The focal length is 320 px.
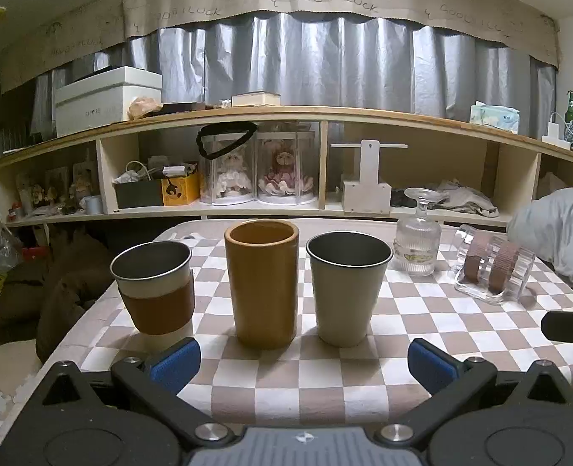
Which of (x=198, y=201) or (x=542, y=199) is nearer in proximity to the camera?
(x=542, y=199)

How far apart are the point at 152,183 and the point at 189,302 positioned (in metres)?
0.757

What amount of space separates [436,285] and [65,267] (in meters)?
0.894

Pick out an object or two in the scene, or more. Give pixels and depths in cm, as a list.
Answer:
- grey steel cup (347, 286): 27.5 cm
- tall tan cup (262, 282): 28.2 cm
- brown sleeve (159, 312): 27.0 cm

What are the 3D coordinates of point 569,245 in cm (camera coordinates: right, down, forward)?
(67.4, 0.6, 53.0)

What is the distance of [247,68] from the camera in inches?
40.65

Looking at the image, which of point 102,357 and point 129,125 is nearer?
point 102,357

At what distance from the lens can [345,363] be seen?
287mm

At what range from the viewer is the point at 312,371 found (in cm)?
27.9

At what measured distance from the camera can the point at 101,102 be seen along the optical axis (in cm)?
79.5

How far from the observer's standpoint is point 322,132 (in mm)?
798

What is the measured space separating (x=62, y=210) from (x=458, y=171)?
148.4 cm

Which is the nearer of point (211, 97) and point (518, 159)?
point (518, 159)

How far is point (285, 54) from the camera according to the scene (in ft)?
3.257

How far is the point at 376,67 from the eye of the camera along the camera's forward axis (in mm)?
993

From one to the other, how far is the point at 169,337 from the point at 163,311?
0.108 ft

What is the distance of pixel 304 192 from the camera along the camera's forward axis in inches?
36.49

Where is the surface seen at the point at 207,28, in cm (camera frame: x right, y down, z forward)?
(-31.1, -79.8, 101.3)
